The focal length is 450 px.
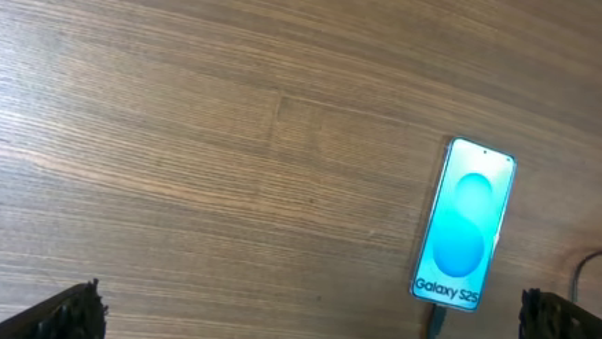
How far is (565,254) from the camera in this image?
0.43 metres

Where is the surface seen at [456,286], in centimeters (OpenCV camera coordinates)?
(13.8, 10.3, 39.1)

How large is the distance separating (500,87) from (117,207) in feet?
1.14

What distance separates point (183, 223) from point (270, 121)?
0.339 ft

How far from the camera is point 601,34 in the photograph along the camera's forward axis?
0.43 metres

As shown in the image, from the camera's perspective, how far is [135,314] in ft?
1.11

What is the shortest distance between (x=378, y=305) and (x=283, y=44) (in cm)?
23.3

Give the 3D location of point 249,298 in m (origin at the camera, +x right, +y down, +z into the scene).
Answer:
(-0.040, 0.102, 0.357)

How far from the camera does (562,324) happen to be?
0.08 metres

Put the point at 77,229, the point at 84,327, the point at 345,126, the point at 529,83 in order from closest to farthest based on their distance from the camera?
the point at 84,327, the point at 77,229, the point at 345,126, the point at 529,83

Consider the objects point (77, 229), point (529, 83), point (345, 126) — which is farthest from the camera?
point (529, 83)

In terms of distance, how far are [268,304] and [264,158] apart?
0.12 meters

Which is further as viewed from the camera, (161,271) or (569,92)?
(569,92)

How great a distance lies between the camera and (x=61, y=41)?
324 millimetres

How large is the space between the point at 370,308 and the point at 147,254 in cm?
18.6

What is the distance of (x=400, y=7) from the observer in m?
0.38

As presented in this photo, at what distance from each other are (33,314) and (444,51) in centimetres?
38.4

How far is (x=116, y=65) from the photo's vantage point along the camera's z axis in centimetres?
33.3

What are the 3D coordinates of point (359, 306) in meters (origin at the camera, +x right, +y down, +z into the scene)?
(0.050, 0.116, 0.378)

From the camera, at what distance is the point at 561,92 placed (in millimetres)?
423

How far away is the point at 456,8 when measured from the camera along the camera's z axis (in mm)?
396

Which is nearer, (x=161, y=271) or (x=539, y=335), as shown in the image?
(x=539, y=335)

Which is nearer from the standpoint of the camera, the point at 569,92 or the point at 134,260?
the point at 134,260
